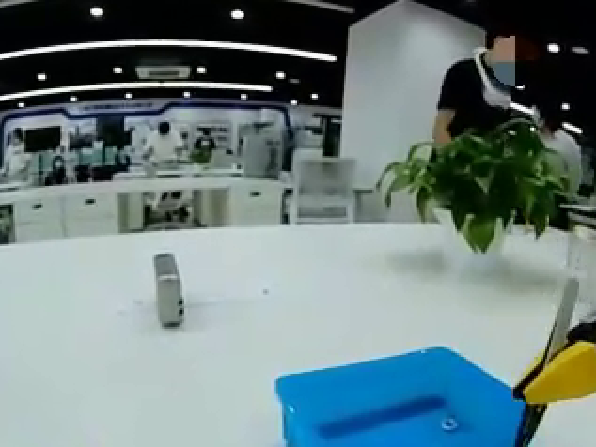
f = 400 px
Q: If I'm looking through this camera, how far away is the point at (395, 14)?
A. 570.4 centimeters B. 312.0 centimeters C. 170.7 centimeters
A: B.
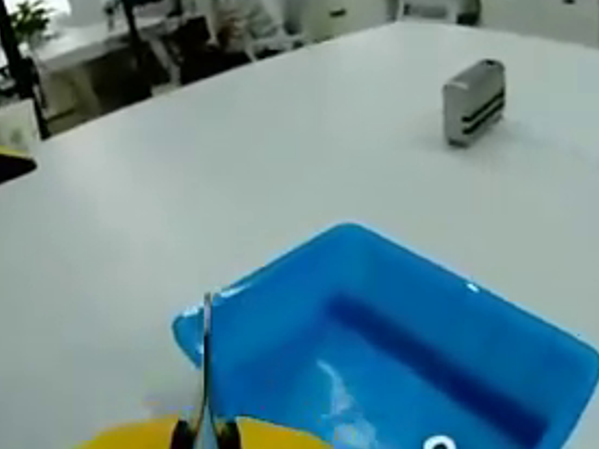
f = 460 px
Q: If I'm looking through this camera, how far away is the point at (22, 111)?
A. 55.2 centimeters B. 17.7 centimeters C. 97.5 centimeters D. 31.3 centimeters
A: A.
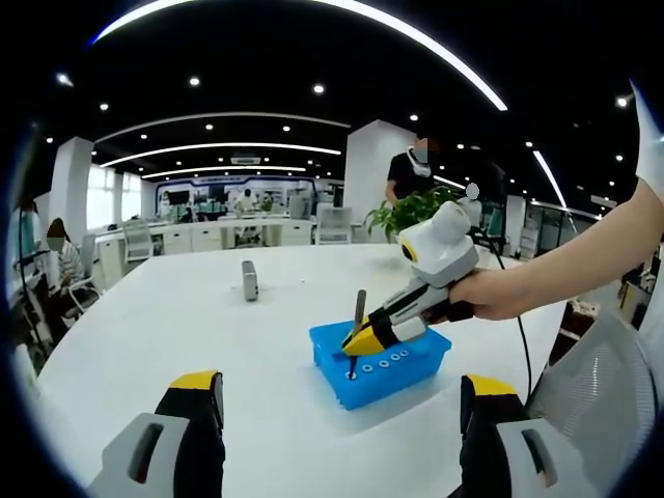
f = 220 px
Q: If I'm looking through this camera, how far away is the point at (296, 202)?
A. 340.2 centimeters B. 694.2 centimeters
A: A.
